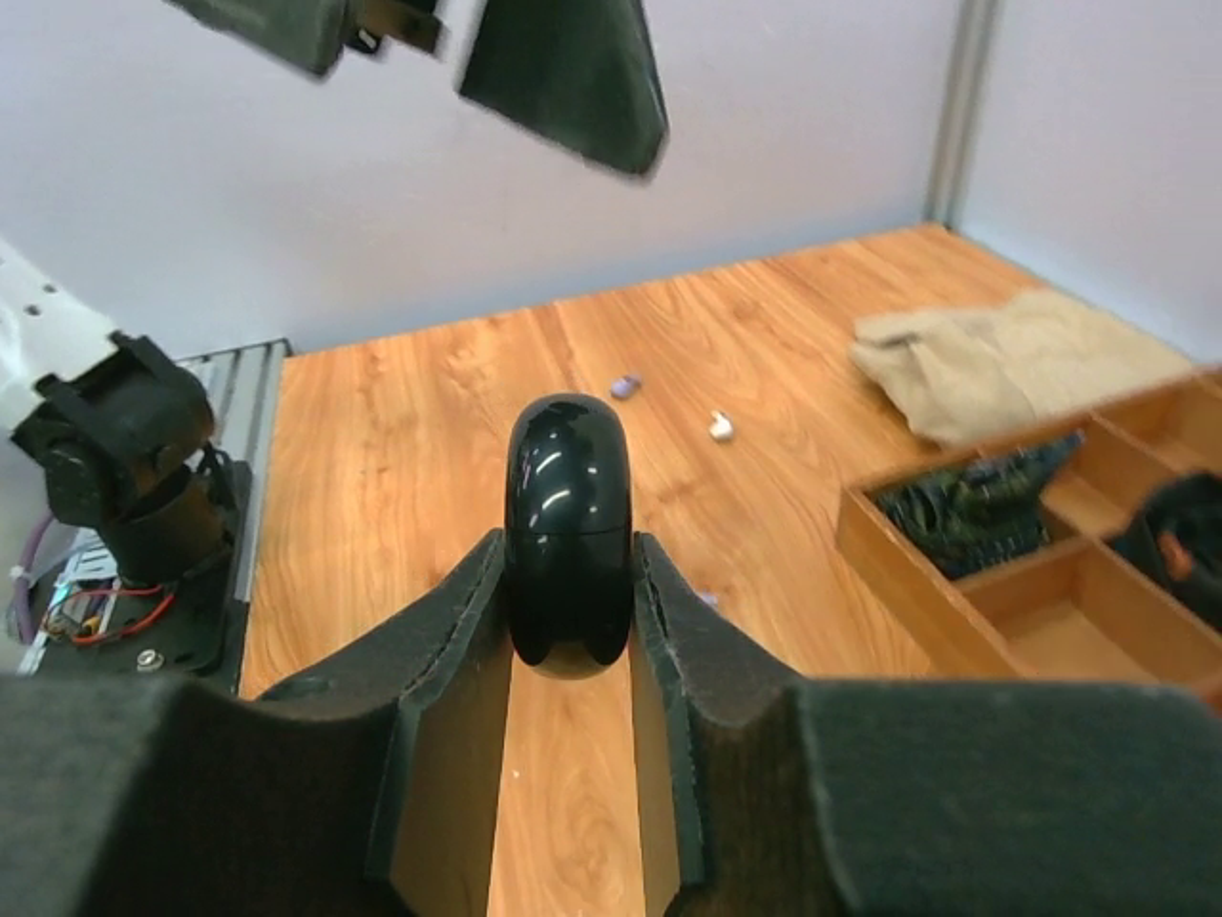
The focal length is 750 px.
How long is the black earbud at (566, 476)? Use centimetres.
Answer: 4.6
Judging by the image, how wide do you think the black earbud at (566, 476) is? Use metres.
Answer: 0.019
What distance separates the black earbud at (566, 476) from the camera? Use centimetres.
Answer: 11.2
